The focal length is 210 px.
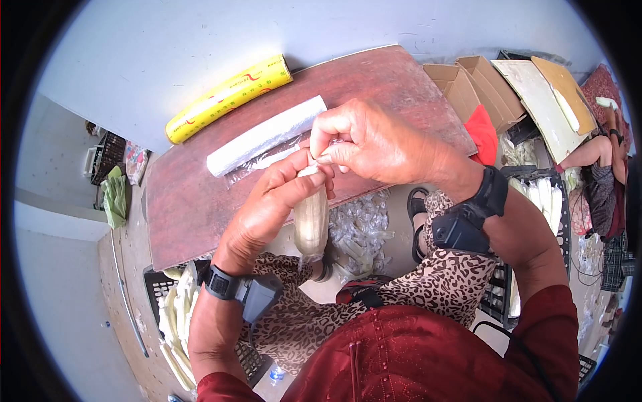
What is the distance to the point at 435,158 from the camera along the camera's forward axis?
144mm

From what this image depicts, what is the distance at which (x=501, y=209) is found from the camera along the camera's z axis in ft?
0.436

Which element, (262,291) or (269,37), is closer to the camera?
(262,291)

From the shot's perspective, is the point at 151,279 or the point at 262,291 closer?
the point at 262,291

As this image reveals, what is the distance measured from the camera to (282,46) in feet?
1.393

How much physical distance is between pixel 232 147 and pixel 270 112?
143 mm

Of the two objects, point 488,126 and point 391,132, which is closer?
point 391,132

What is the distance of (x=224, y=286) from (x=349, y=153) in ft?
0.633

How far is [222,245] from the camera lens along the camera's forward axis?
0.201 metres

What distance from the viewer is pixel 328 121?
16.3cm

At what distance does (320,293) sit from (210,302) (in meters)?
0.504

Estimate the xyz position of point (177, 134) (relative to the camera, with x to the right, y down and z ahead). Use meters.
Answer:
(-0.444, -0.212, 0.454)

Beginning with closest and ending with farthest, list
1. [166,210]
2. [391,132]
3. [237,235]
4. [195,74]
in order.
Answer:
[391,132]
[237,235]
[195,74]
[166,210]

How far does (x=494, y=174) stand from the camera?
140 millimetres

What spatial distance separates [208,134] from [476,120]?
777 millimetres

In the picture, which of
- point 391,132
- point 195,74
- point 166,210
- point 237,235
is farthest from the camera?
point 166,210

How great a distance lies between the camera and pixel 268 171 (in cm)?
20.6

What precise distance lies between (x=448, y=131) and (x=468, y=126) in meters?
0.170

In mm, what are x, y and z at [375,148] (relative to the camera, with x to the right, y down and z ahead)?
(36, -45, 151)

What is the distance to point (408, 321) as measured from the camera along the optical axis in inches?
9.80

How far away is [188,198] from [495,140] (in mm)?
850

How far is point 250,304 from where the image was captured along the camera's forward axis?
0.213 metres

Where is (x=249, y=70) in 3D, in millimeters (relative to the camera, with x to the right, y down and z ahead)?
(-198, -343, 406)
